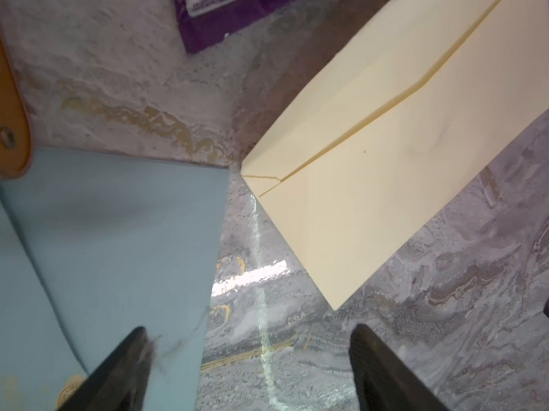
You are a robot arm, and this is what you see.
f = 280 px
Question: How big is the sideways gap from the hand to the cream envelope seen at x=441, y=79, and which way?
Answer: Right 11.1 cm.

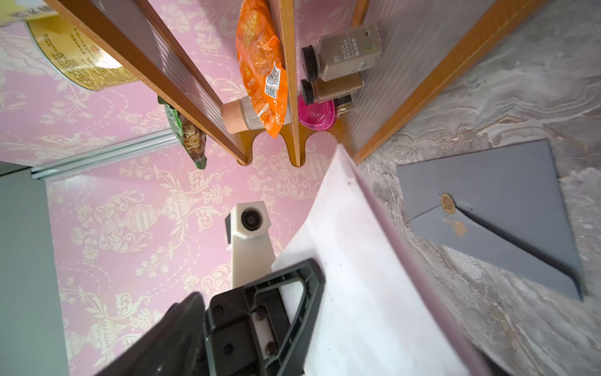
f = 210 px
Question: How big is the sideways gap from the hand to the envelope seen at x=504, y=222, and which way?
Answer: Right 18.5 cm.

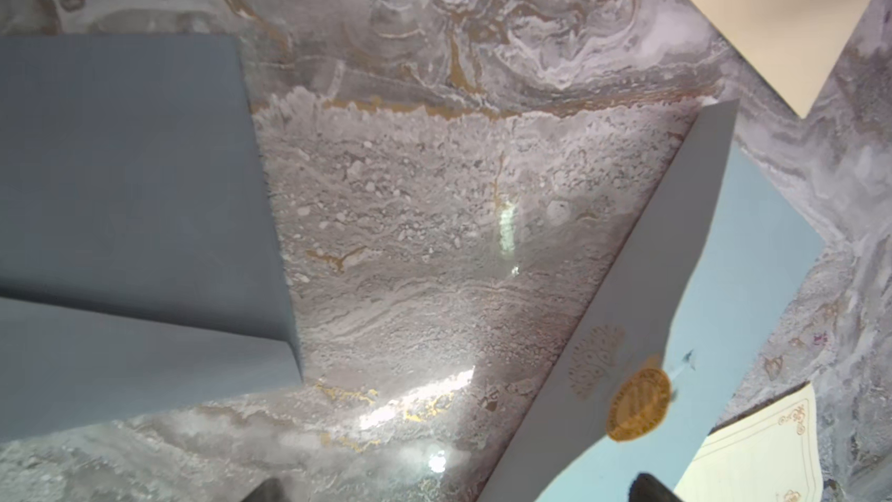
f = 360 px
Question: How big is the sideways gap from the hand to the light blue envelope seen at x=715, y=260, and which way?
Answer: Right 12.6 cm.

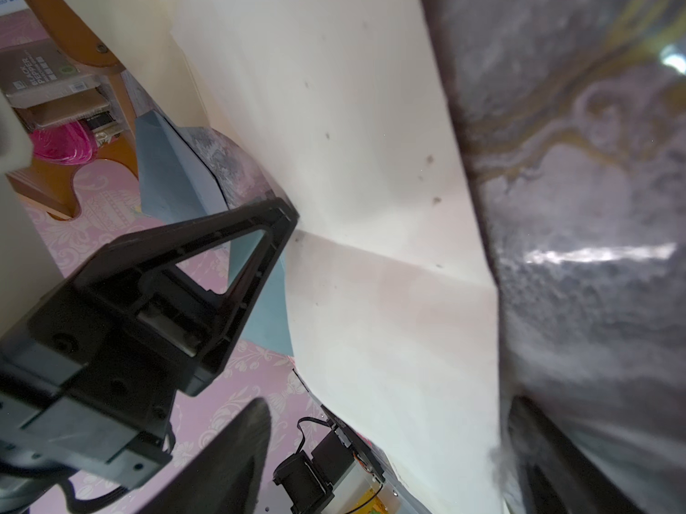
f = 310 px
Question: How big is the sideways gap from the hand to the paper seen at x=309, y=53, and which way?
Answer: Left 1.9 cm.

